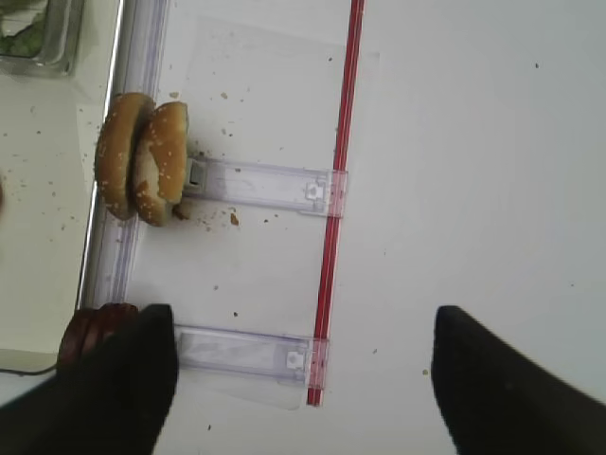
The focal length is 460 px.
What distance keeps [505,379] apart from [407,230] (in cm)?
29.8

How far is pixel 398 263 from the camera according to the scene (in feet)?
1.228

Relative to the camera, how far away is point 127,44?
0.387m

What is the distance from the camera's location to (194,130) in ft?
1.254

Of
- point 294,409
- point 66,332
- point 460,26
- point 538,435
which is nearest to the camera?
point 538,435

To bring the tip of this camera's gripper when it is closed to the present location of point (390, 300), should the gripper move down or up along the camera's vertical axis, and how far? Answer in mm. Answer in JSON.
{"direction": "down", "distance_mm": 38}

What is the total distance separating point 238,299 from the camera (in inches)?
14.62

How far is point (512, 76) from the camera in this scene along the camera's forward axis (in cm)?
38.6

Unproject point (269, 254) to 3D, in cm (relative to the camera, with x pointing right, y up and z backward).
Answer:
(-2.9, -3.4, -37.4)

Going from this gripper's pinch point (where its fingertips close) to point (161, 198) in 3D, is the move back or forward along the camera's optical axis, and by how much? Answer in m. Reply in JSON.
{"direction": "forward", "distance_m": 0.179}

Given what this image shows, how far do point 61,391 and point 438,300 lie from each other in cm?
33.2

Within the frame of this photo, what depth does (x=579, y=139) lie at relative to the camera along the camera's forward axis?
38.3 cm

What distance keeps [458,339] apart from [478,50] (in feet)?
1.140

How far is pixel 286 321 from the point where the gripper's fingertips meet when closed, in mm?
257

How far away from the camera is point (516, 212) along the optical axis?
14.88 inches

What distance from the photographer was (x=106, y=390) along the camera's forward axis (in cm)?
8.2

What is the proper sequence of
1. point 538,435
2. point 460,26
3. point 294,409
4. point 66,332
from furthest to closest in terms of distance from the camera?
point 460,26
point 294,409
point 66,332
point 538,435

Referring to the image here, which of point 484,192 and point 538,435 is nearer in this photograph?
point 538,435

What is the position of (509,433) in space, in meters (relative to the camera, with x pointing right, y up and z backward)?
(0.035, -0.038, -0.080)

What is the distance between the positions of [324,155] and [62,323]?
248 millimetres

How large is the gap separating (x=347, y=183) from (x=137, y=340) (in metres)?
0.296

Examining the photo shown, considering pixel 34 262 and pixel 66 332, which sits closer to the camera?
pixel 66 332

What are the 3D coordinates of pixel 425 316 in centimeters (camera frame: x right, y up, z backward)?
(9.6, -8.2, -37.1)

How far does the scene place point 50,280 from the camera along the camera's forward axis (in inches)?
14.61

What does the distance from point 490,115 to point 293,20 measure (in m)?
0.182

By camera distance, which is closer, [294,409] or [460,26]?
[294,409]

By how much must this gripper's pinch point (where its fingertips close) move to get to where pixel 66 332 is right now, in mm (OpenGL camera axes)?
(-153, -43, -179)
